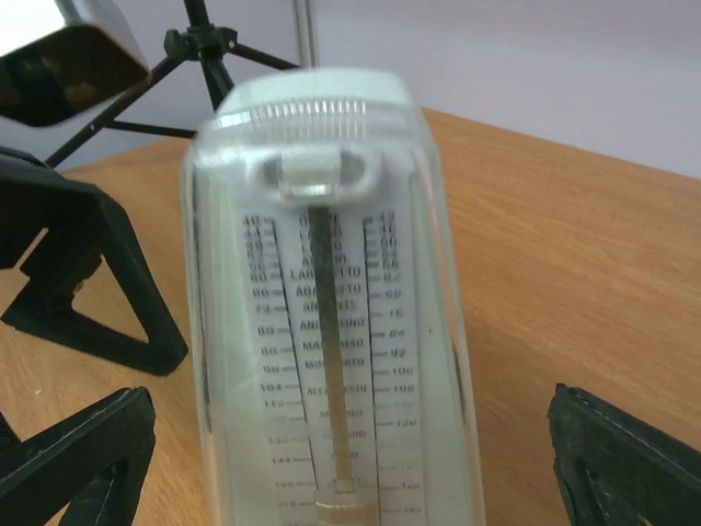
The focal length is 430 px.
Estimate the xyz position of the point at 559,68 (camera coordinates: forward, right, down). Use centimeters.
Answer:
(49.6, 24.6, -22.2)

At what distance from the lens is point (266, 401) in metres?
0.090

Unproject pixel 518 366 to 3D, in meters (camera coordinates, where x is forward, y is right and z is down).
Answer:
(0.266, 0.106, 0.066)

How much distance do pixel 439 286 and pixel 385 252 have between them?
14 mm

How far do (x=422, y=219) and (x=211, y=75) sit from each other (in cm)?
40.1

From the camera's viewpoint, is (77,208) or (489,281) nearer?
(77,208)

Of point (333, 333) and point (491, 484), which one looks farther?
point (491, 484)

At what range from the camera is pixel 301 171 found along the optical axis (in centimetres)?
6.9

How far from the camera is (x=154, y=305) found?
0.583ft

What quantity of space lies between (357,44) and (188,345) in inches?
23.66

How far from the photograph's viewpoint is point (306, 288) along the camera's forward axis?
7.9 cm

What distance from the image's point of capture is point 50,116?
0.437 ft

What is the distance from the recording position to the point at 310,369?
8.6 cm

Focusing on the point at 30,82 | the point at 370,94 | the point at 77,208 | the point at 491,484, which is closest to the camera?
the point at 370,94

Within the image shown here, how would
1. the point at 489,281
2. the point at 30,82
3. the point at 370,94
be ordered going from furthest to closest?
1. the point at 489,281
2. the point at 30,82
3. the point at 370,94

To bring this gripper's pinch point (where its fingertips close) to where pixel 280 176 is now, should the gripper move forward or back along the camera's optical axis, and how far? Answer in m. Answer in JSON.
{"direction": "back", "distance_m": 0.025}

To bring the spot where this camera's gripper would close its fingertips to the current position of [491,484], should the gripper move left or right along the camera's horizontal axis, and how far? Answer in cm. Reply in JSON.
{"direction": "right", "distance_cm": 7.0}

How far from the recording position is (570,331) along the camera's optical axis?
0.938 feet

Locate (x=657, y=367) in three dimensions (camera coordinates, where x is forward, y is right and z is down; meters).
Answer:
(0.258, 0.188, 0.065)

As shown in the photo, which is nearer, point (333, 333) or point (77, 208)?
point (333, 333)

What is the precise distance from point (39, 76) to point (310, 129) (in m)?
0.096

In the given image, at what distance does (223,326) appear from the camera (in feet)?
0.278

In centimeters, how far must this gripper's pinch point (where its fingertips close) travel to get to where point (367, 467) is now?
1.4

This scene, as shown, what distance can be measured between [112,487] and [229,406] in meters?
0.025

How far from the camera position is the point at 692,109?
42.1cm

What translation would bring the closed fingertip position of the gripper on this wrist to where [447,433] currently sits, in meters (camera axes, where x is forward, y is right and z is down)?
(0.001, 0.022, 0.005)

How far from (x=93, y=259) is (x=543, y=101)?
1.723 ft
